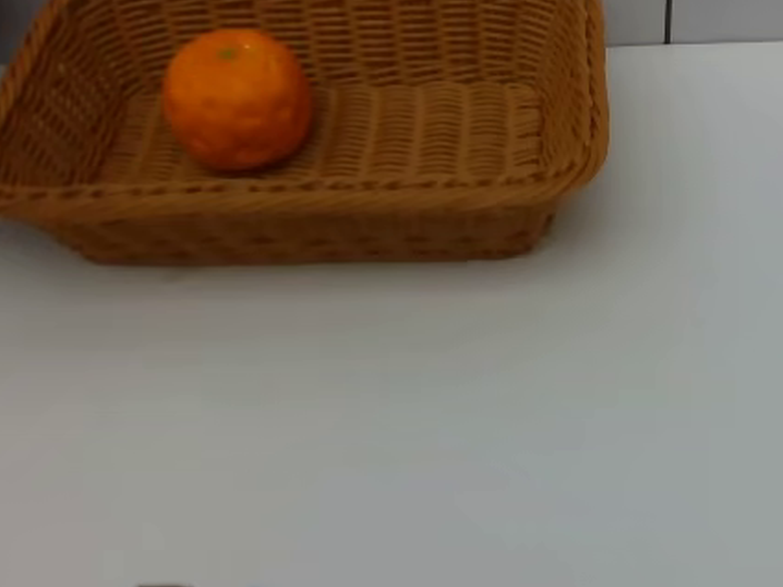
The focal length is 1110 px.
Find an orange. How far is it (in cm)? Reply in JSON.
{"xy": [237, 104], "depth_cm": 55.8}
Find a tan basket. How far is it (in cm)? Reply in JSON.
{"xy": [458, 76], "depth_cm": 63.8}
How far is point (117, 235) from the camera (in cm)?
52.0
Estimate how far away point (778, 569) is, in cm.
43.0
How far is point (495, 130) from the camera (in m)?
0.614
